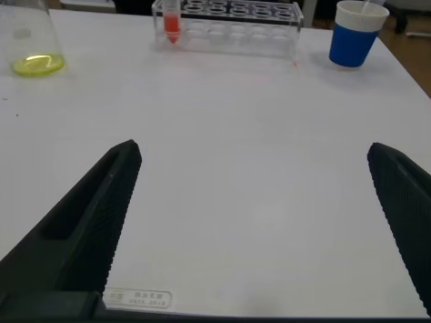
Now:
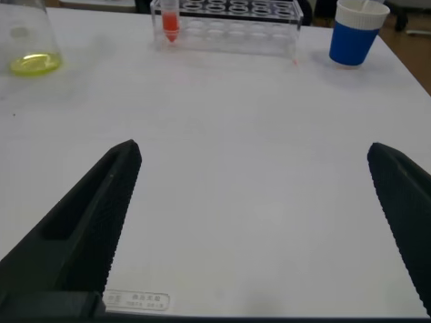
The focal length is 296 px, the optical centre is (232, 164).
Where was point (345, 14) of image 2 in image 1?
[345, 16]
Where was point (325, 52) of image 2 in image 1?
[326, 54]
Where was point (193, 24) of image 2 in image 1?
[194, 25]
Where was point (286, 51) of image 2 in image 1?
[287, 53]
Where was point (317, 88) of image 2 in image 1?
[317, 90]
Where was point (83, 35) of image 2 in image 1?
[85, 36]
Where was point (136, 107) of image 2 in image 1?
[138, 108]
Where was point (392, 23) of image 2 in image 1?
[392, 25]
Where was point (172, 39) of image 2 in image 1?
[173, 41]
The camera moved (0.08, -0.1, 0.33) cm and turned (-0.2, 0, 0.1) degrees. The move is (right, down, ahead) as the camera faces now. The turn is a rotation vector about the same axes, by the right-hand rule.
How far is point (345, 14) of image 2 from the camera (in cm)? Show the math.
Match in image 1: (345, 16)
Lens distortion: small
Without the rotation = (345, 16) rotated by (0.2, 0, -0.1) degrees = (345, 15)
Disparity in y = 15 - 14 = 1 px, too small to triangulate
Estimated depth: about 43.6 cm
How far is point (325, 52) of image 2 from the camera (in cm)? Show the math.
Match in image 1: (326, 54)
Lens distortion: small
Without the rotation = (326, 54) rotated by (0.2, 0, -0.1) degrees = (326, 53)
Disparity in x = 326 - 325 = 1 px, too small to triangulate
Estimated depth: about 53.1 cm
